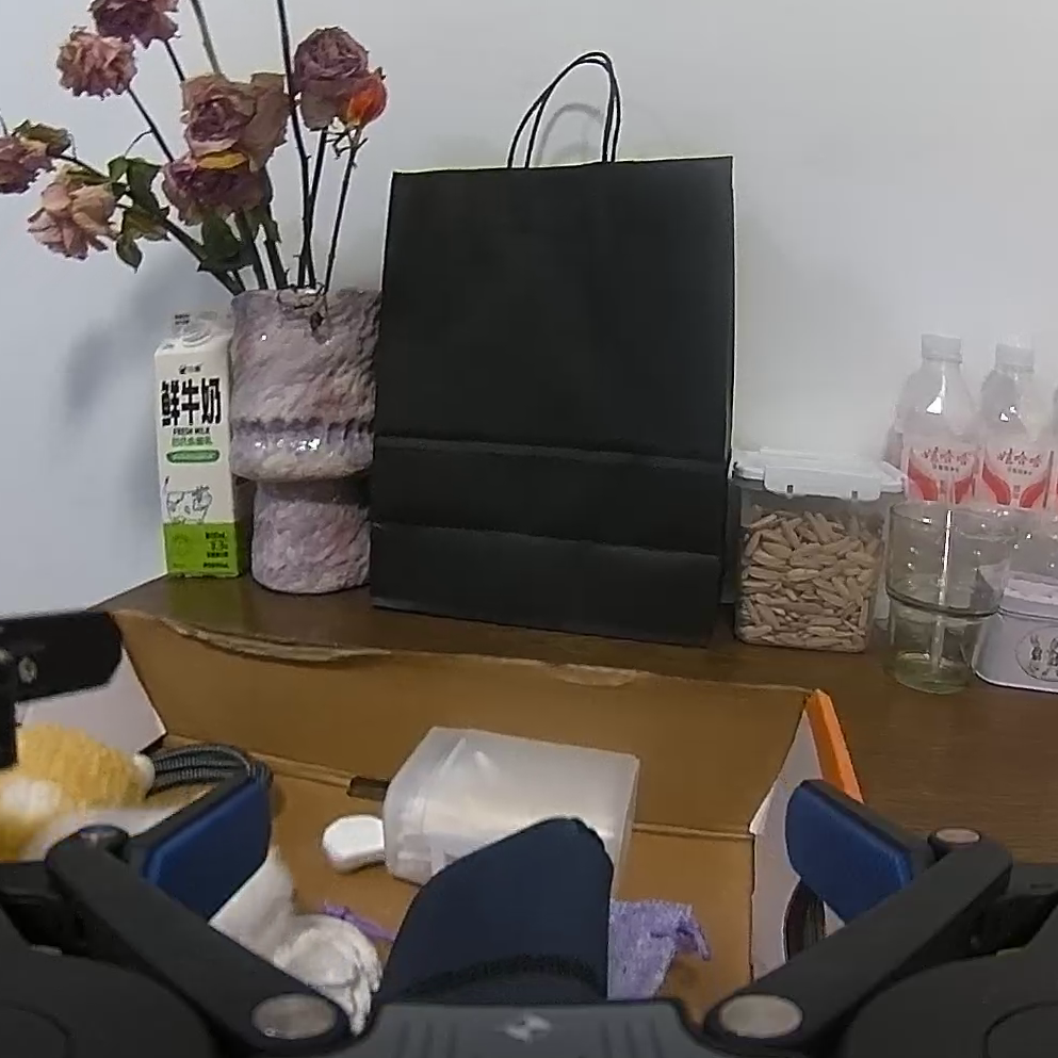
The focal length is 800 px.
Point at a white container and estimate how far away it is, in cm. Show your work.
Location: (461, 792)
Edge pixels: (384, 802), (633, 819)
Span in the image = √((633 − 384)² + (819 − 802)²) = 250 px
Actual span ≈ 8.7 cm
Distance from the camera = focal length × actual span ÷ span in the image = 800 × 8.7 ÷ 250 = 27.8 cm
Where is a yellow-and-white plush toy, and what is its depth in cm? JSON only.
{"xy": [64, 771], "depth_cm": 21.0}
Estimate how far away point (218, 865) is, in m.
0.107
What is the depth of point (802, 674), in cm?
49.0
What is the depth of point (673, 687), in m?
0.299
